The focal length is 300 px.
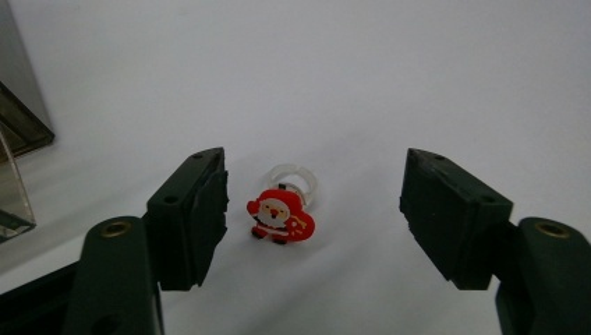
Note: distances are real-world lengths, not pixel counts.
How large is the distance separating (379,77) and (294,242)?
10.3 cm

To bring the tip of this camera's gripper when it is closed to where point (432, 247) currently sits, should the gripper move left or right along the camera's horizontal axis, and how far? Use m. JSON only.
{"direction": "right", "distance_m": 0.028}

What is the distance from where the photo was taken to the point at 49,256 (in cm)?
10.6

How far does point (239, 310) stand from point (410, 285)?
0.061 meters

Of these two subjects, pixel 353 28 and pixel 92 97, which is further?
pixel 353 28

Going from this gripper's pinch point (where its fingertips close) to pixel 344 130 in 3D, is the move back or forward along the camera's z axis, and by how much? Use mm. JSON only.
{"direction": "forward", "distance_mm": 32}

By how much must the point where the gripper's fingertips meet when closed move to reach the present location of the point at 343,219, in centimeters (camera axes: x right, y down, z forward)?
(0.9, 1.9, 0.9)

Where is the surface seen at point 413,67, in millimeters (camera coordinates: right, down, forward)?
(66, -56, 170)

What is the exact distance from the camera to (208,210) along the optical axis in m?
0.081

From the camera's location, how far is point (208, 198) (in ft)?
0.263

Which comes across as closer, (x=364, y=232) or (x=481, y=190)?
(x=481, y=190)

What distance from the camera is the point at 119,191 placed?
0.396 ft

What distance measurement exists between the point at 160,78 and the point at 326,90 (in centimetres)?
8.5

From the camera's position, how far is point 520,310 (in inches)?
2.35

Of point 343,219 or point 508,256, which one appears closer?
point 508,256

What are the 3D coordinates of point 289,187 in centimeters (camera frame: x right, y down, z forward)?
(-0.2, 0.7, 11.1)

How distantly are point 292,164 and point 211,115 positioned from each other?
0.047 metres

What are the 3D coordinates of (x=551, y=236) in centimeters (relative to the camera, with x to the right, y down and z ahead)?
(5.3, 1.4, 6.2)

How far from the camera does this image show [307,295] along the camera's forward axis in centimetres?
10.5

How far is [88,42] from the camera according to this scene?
0.542 feet

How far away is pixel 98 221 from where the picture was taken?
0.114 m

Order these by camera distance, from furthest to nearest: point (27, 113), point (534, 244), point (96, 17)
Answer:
1. point (96, 17)
2. point (27, 113)
3. point (534, 244)

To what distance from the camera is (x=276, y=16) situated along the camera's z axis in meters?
0.187

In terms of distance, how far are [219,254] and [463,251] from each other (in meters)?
0.079

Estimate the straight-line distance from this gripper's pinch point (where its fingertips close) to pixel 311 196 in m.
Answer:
0.016

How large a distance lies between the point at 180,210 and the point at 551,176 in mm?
159

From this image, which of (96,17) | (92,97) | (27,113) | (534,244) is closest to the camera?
(534,244)
